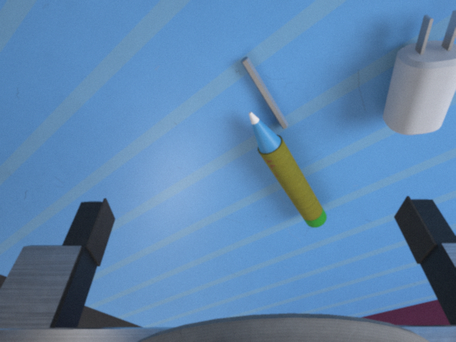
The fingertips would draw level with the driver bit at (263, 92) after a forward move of 93 millimeters.
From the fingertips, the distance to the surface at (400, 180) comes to 180 millimeters.
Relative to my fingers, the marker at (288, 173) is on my right.
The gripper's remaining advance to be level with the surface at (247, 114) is 98 millimeters.
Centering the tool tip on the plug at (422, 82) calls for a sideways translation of 87 millimeters to the right.
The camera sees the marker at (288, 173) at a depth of 209 millimeters.
